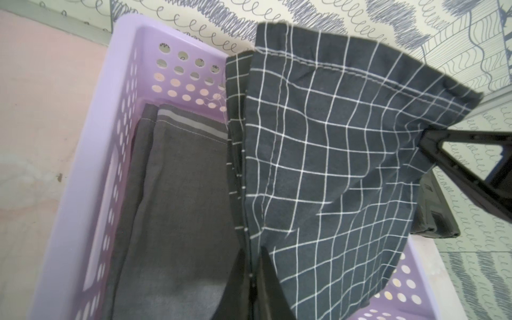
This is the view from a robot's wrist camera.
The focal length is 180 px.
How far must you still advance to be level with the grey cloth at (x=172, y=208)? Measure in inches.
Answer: 2
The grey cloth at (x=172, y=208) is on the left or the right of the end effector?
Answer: left
